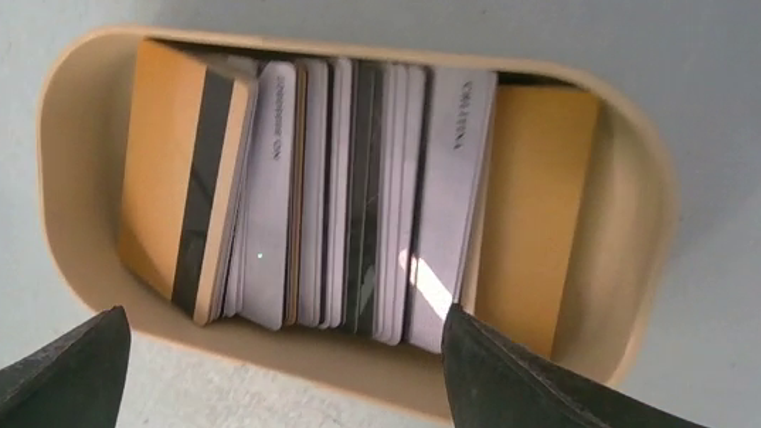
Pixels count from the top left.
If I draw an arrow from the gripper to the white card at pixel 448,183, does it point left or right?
right
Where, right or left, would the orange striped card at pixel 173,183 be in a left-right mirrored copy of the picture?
right
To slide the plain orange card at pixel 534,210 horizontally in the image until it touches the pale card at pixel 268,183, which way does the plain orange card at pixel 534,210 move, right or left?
left
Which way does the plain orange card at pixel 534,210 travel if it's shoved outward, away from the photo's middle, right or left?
right
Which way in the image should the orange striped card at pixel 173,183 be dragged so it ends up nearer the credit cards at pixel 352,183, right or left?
right
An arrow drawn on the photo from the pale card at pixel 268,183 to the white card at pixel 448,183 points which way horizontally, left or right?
right
